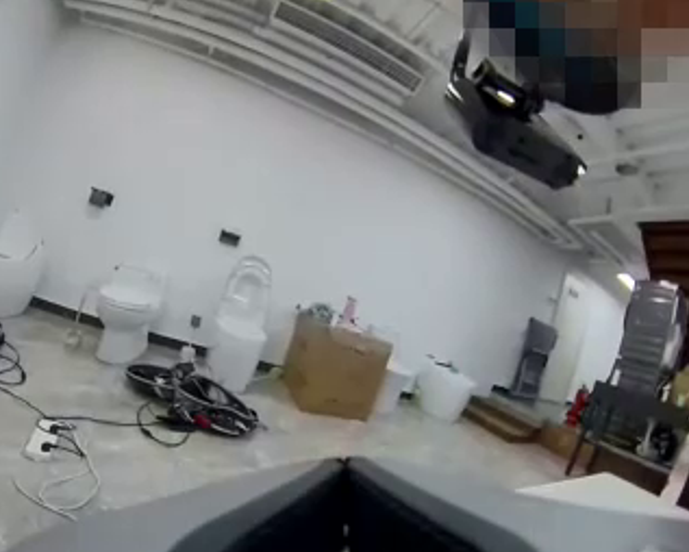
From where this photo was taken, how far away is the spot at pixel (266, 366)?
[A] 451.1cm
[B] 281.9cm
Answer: B
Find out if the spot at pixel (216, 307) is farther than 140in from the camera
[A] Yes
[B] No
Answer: B
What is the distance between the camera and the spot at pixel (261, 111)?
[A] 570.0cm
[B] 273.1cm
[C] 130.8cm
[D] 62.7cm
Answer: B
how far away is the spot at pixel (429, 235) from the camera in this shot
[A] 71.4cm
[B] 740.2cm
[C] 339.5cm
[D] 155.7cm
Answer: C
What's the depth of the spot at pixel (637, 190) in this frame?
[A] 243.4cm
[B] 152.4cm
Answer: A
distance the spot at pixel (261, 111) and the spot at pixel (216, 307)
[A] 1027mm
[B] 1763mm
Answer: B
